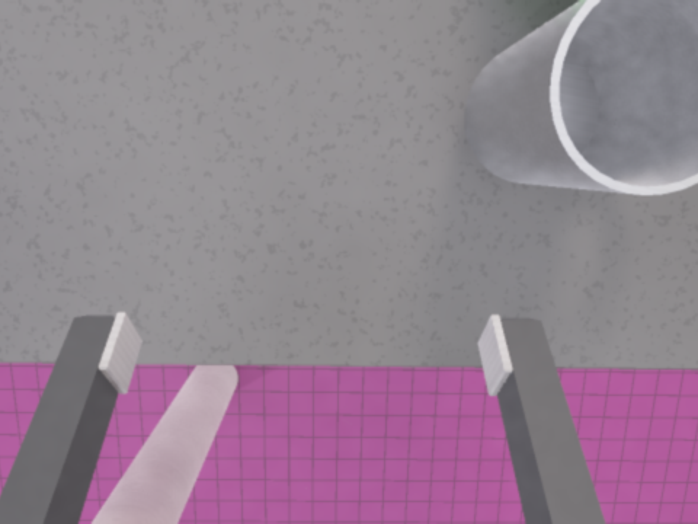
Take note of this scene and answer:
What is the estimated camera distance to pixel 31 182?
27.1 cm

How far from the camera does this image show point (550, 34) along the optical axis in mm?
178

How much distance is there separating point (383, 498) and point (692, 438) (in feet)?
2.198

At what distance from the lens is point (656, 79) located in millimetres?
222

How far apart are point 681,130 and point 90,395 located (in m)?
0.238

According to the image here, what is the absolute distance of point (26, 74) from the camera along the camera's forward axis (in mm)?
260

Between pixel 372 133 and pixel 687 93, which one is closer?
pixel 687 93

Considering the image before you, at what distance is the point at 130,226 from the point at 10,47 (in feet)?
0.372

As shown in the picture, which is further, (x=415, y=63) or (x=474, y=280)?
(x=474, y=280)

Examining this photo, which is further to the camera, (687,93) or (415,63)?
(415,63)

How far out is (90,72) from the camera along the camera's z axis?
26.1 cm

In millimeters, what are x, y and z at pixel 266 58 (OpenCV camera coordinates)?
(-45, -112, 263)

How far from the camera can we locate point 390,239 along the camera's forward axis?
28.6 centimetres

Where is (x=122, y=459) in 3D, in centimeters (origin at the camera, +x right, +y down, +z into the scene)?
(-47.6, 41.5, 99.3)

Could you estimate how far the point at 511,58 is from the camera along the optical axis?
0.216 meters

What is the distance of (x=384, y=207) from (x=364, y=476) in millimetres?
888

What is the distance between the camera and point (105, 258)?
0.281 m
